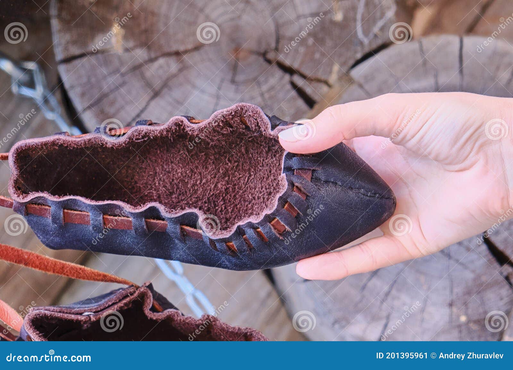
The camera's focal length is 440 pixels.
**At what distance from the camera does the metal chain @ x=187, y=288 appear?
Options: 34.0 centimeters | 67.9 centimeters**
34.0 centimeters

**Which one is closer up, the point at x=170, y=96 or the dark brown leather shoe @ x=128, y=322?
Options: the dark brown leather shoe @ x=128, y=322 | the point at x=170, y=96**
the dark brown leather shoe @ x=128, y=322

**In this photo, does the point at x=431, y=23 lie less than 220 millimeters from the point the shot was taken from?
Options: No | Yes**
No

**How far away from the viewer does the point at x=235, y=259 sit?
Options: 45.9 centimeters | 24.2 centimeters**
24.2 centimeters

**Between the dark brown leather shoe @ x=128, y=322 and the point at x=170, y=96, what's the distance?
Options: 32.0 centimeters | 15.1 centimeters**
15.1 centimeters

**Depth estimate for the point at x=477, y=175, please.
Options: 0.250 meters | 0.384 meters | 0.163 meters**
0.250 meters

